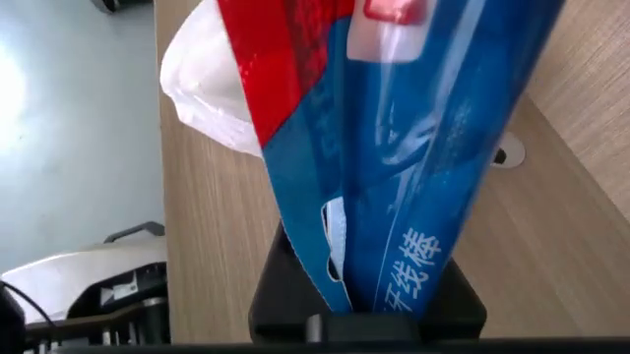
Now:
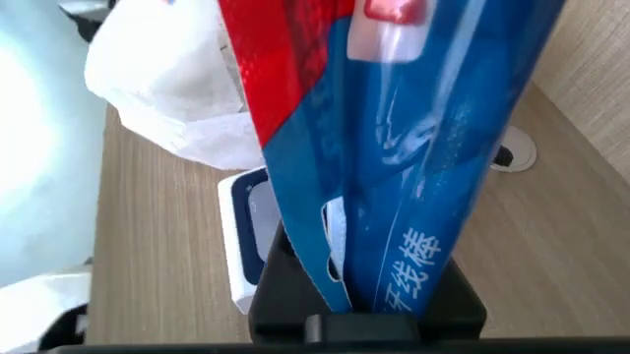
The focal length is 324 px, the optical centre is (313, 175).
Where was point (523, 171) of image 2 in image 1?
[514, 167]
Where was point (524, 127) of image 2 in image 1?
[515, 132]
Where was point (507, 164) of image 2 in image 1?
[501, 162]
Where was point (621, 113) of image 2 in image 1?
[592, 124]
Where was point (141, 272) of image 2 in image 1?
[207, 243]
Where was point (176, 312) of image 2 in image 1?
[239, 274]
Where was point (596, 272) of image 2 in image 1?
[565, 249]
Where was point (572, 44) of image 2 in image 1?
[558, 65]
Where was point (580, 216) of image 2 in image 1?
[556, 205]
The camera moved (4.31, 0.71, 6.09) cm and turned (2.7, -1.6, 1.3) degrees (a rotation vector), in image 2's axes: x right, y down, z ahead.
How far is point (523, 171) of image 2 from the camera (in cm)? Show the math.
In image 1: (514, 167)
Lens distortion: small
Without the rotation = (514, 167) rotated by (-2.7, 1.6, -1.3) degrees = (527, 178)
Parallax in y = 178 − 171 = 7 px, too small to triangulate
Estimated depth ≈ 30.0 cm
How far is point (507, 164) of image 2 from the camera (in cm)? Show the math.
In image 1: (501, 162)
Lens distortion: small
Without the rotation = (501, 162) rotated by (-2.7, 1.6, -1.3) degrees = (513, 173)
Parallax in y = 173 − 164 = 9 px, too small to triangulate
Estimated depth ≈ 30.4 cm
